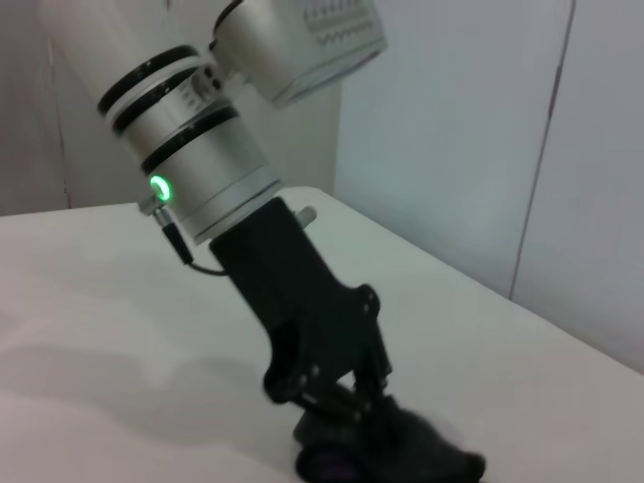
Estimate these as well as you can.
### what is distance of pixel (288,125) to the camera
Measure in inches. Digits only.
54

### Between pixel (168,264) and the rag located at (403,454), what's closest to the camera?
rag located at (403,454)

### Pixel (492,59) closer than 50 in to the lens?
Yes

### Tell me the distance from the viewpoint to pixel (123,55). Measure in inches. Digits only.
11

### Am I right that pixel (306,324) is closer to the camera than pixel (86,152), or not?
Yes

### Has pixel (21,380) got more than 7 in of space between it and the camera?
Yes

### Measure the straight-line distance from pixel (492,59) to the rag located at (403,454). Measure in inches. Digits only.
18

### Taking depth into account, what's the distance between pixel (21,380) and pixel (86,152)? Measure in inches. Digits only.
63

